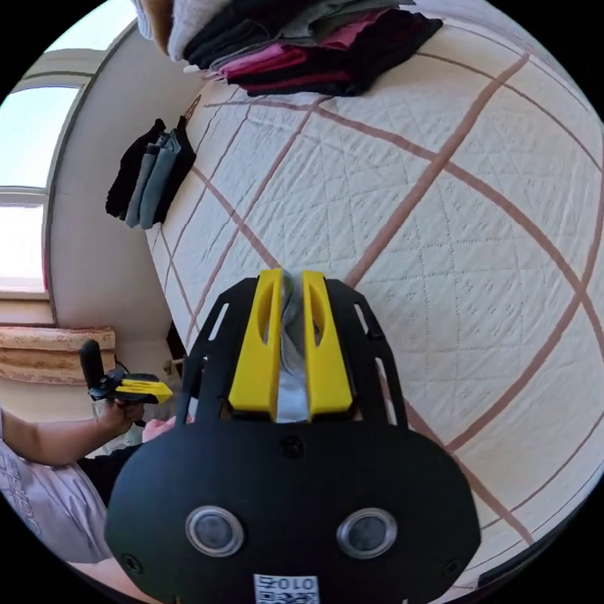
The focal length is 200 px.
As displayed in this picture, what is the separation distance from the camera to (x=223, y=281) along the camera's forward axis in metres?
0.292

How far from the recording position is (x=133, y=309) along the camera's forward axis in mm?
1190

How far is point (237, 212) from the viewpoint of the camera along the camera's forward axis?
0.924 ft

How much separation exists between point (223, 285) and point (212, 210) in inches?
6.12

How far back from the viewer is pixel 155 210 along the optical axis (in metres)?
0.440

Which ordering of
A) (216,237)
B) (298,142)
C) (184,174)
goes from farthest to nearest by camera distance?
(184,174) > (216,237) > (298,142)

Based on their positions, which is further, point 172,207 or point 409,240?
point 172,207

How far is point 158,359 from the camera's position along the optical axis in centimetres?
143.6

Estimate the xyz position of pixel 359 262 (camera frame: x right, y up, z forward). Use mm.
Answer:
(55, 37, 183)

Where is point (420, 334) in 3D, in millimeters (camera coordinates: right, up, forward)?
(102, -28, 153)

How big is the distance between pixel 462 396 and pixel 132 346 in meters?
2.052

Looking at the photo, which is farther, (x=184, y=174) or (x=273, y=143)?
(x=184, y=174)

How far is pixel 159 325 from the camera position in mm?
1483

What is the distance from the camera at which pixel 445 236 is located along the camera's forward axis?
0.139 m

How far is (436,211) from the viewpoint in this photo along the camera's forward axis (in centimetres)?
14.1

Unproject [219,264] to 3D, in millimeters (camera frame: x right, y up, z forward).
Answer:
(-133, 61, 301)

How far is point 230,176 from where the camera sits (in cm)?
30.0

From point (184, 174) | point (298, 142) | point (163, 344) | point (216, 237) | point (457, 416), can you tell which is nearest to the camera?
point (457, 416)

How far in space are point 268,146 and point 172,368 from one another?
5.763ft

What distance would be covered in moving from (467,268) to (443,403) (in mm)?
118

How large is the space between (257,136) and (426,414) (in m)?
0.446

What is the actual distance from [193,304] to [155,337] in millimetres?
1682

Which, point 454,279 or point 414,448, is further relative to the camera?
point 454,279
